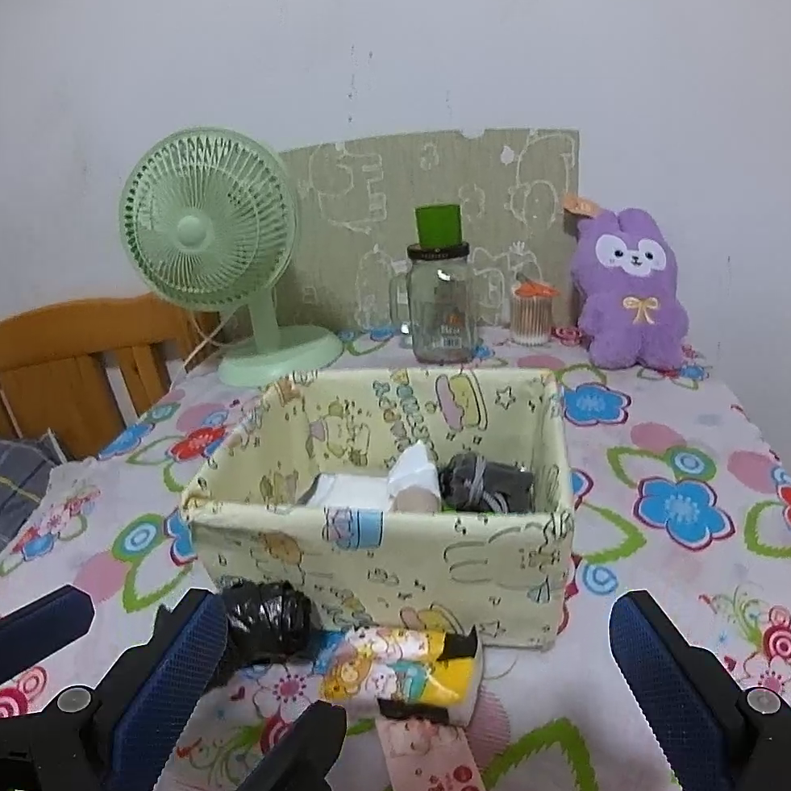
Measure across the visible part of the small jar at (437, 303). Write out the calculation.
Real size ≈ 7.5 cm
Opposite edges: (408, 306), (472, 300)
Apparent size = √((472 - 408)² + (306 - 300)²) = 64 px
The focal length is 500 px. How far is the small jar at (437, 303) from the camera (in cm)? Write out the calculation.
Depth = focal length · real size / apparent size = 500 · 7.5 / 64 = 58.6 cm
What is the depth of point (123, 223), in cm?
45.3
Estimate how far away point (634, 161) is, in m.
0.53
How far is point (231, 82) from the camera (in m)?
0.53
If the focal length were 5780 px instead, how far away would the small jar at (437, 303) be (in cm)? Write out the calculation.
Depth = focal length · real size / apparent size = 5780 · 7.5 / 64 = 677.3 cm
